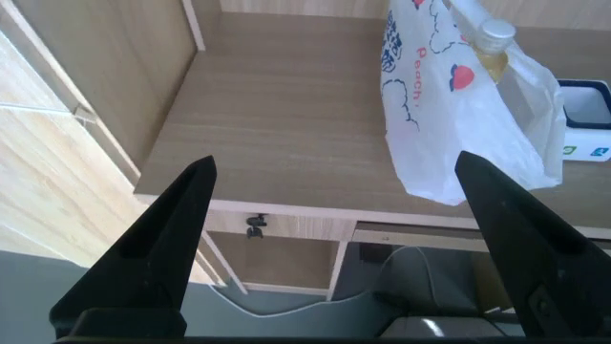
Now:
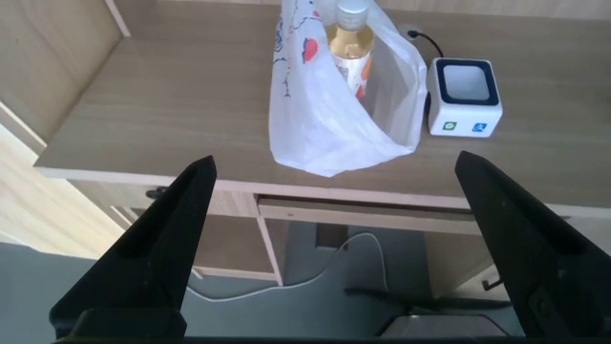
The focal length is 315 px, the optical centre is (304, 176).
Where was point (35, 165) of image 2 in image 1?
[135, 192]
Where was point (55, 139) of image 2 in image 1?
[148, 163]
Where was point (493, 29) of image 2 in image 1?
[575, 43]
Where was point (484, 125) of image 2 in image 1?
[605, 150]
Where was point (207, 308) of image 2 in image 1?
[255, 325]
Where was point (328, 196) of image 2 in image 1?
[446, 225]
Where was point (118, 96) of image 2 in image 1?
[206, 115]
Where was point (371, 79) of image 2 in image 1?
hidden
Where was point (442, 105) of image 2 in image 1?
[566, 130]
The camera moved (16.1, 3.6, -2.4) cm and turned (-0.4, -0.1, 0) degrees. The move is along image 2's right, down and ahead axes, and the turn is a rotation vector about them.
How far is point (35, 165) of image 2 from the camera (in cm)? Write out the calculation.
Match in image 1: (135, 192)
Lens distortion: small
With the camera's turn undone = (135, 192) rotated by (0.4, 0.1, 0) degrees = (136, 190)
Disparity in x = 136 - 35 = 101 px
Pixels from centre = 136 - 304 = -168 px
Depth = (focal length × move right - pixels from centre × move ahead) / disparity = (315 × 16.1 - (-168) × (-2.4)) / 101 = (5071.5 - 403.2) / 101 = 4668.3 / 101 = 46.2 cm
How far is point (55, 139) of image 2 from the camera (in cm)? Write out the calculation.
Match in image 1: (148, 163)
Lens distortion: small
With the camera's turn undone = (148, 163) rotated by (0.4, 0.1, 0) degrees = (149, 161)
Disparity in x = 149 - 55 = 94 px
Pixels from centre = 149 - 304 = -155 px
Depth = (focal length × move right - pixels from centre × move ahead) / disparity = (315 × 16.1 - (-155) × (-2.4)) / 94 = (5071.5 - 372) / 94 = 4699.5 / 94 = 50.0 cm
